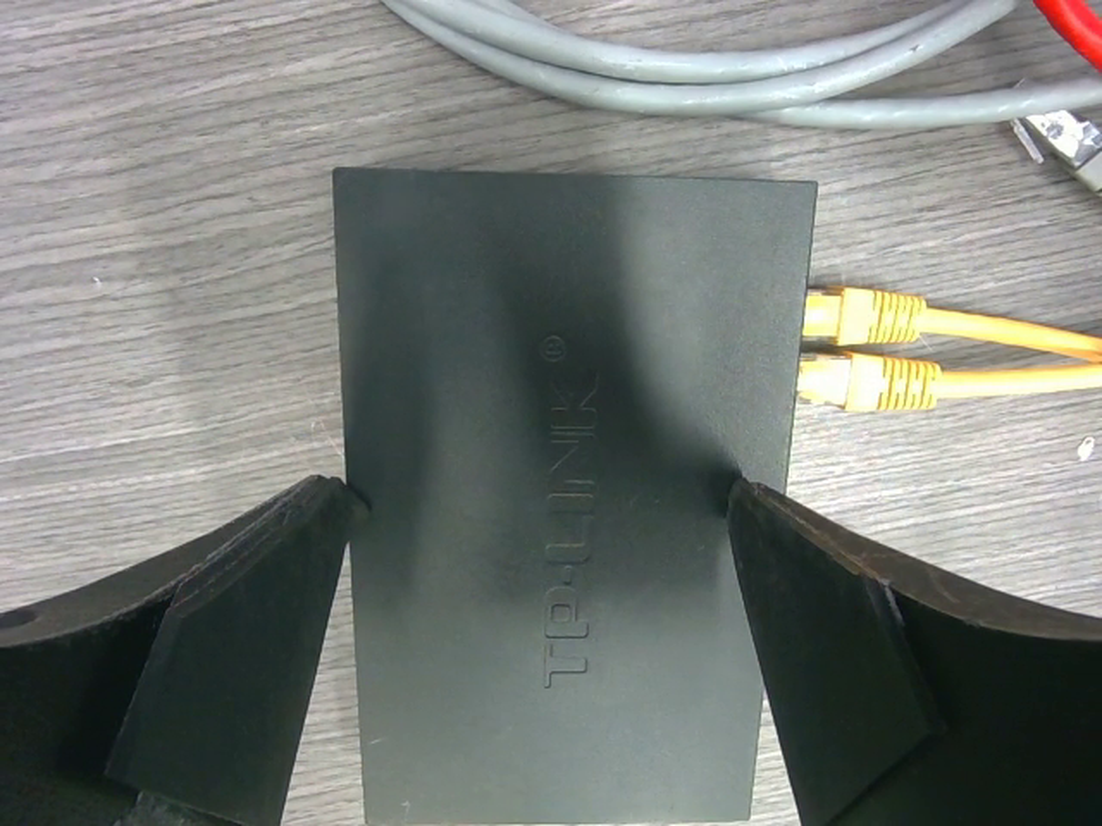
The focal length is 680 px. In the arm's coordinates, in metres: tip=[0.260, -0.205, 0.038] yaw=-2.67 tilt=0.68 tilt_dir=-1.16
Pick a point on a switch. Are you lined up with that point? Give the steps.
Switch: at (569, 448)
Going straight down, the gripper lands at: (537, 497)
Error right in the image ≈ 0.007 m
Error up in the image ≈ 0.011 m
Image right, in the arm's axes = (cos(yaw), sin(yaw)) = (cos(-2.67), sin(-2.67)) = (-0.891, -0.454)
Image up, in the arm's axes = (-sin(yaw), cos(yaw)) = (0.454, -0.891)
Move = error right × image right + error up × image up = 0.007 × (-0.891, -0.454) + 0.011 × (0.454, -0.891) = (-0.001, -0.013) m
Goal = tip + move = (0.260, -0.205) + (-0.001, -0.013) = (0.259, -0.218) m
Length of the move = √((-0.001)² + (-0.013)²) = 0.013 m
Lined up (within 0.02 m)? 0.013 < 0.02, so yes
